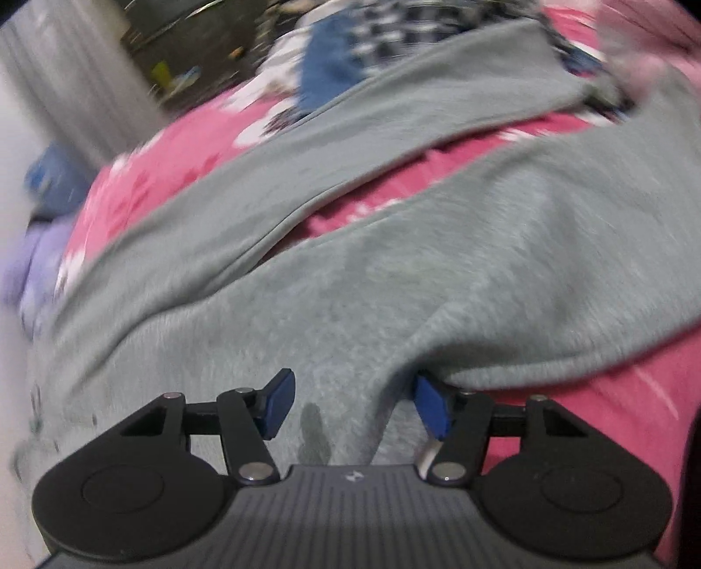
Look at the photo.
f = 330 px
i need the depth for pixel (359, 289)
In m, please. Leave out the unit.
0.19
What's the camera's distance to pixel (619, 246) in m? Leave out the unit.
0.17
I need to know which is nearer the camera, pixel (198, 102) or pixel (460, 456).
pixel (460, 456)
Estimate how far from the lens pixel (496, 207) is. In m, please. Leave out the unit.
0.20
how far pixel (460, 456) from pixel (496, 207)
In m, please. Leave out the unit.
0.18
